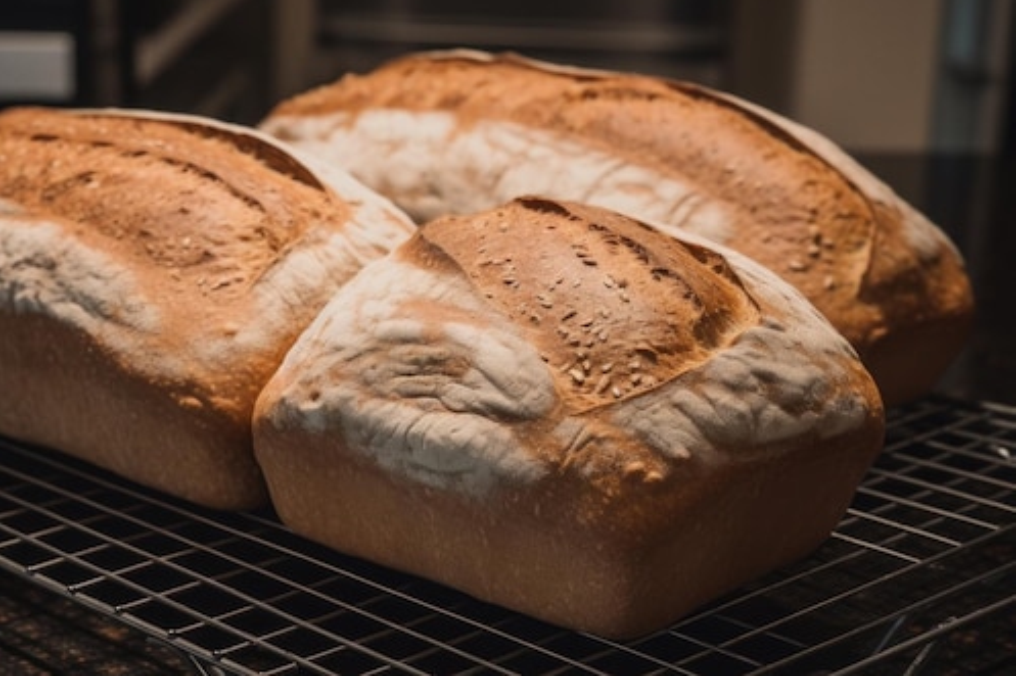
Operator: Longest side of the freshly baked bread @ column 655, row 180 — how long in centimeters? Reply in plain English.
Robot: Probably 25.0 cm.
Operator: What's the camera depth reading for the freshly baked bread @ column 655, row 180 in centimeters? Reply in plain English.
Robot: Depth: 94.1 cm.
